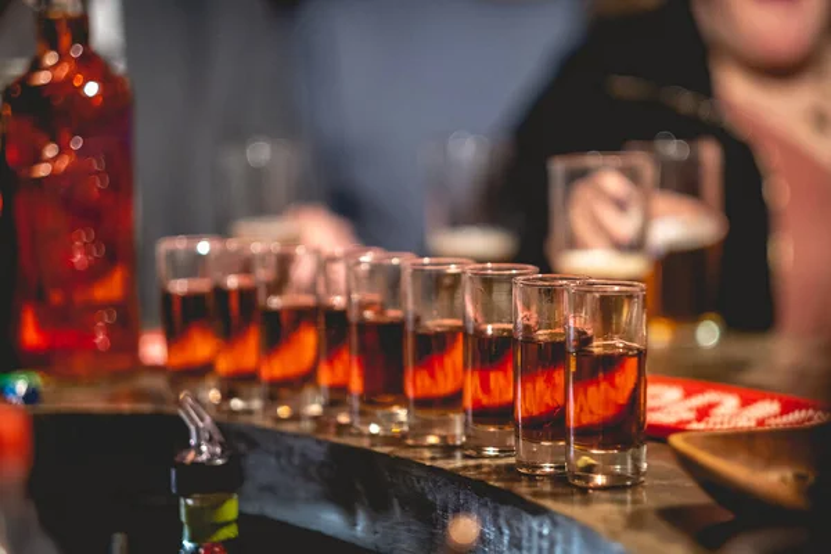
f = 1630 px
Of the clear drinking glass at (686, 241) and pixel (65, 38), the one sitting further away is the clear drinking glass at (686, 241).
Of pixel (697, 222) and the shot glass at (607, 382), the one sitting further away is pixel (697, 222).
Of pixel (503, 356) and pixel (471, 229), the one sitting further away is pixel (471, 229).
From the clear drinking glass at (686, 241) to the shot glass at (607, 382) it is 462 mm.
